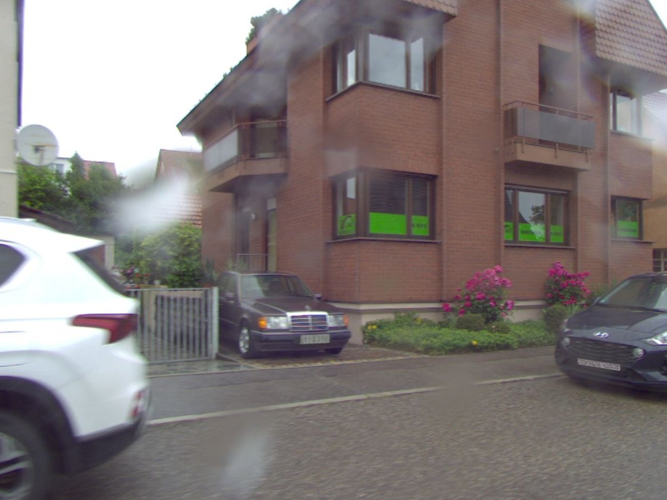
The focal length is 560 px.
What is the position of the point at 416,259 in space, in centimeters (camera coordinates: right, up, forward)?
(176, -19, 1190)

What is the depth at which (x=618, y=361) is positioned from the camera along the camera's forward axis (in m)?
6.74

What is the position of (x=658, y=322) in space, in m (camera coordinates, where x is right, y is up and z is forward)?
(3.78, -0.81, 6.56)

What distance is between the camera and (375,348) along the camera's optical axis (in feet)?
35.1

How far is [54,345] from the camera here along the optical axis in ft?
9.78

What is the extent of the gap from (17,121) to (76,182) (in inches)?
584

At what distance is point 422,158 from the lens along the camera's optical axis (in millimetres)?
11970

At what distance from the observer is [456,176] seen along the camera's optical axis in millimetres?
12463

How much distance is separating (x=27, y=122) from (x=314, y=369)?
5.72 meters

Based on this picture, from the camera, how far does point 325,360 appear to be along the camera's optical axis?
855cm

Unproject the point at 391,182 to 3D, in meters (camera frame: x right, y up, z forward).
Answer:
(1.65, 1.86, 16.26)

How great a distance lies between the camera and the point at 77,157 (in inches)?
905

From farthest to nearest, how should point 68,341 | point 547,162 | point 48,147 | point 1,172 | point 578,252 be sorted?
point 578,252, point 547,162, point 48,147, point 1,172, point 68,341

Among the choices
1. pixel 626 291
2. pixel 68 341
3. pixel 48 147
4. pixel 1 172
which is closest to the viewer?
pixel 68 341

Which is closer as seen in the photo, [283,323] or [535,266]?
[283,323]

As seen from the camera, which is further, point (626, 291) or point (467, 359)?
point (467, 359)

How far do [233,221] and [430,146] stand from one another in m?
7.66

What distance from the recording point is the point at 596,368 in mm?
6844

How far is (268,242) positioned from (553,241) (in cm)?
748

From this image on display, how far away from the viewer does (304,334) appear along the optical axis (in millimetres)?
8765

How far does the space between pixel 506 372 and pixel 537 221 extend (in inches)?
284

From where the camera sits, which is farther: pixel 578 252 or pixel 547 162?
pixel 578 252

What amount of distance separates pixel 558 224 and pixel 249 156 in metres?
9.24
